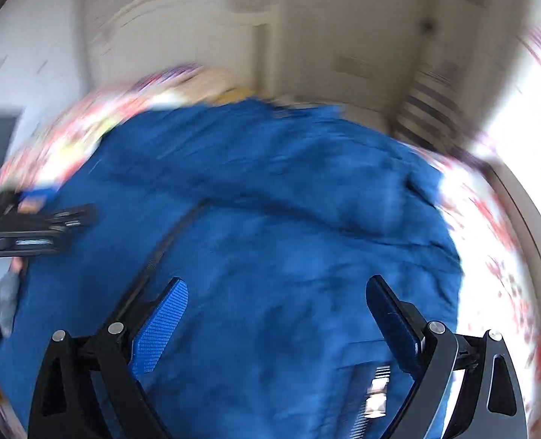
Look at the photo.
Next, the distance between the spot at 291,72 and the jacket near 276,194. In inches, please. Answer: Straight line: 40.5 in.
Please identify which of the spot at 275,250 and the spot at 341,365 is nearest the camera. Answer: The spot at 341,365 is closest.
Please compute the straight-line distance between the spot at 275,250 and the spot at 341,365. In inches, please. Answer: Just about 4.0 in.
